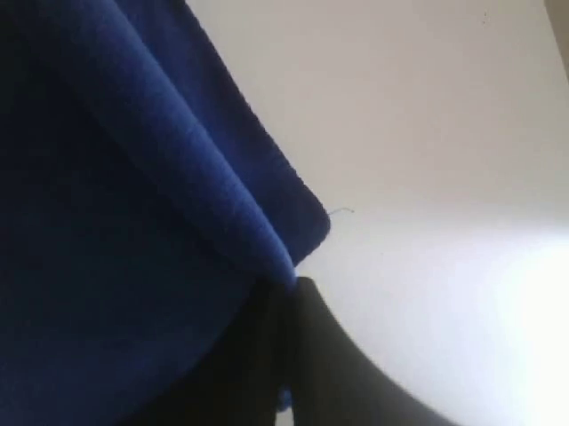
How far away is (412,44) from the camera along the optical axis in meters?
0.269

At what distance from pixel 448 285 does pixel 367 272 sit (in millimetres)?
72

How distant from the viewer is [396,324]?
250mm

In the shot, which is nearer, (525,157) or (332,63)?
(332,63)

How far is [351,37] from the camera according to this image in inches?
9.45

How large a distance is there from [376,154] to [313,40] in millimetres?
71

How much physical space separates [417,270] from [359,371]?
0.661 ft

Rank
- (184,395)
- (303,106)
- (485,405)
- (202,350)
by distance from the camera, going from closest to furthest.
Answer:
1. (184,395)
2. (202,350)
3. (303,106)
4. (485,405)

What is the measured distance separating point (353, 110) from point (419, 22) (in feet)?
0.276

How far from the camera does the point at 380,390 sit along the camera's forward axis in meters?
0.068

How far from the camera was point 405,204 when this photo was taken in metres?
0.260

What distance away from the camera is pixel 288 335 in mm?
102

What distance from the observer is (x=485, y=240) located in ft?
1.002

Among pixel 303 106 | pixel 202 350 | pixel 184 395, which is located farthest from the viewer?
pixel 303 106

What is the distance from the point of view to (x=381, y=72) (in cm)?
25.3

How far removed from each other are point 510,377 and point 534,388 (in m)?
0.037

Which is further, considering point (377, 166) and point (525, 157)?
point (525, 157)

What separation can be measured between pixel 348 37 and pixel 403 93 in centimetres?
5.0

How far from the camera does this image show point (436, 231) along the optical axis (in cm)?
27.5

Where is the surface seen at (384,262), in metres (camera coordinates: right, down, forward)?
(0.057, 0.038, 0.248)

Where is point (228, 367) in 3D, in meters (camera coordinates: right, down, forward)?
(-0.009, 0.029, 0.074)

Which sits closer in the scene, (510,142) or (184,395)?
(184,395)

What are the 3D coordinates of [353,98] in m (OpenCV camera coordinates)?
(0.038, -0.053, 0.239)
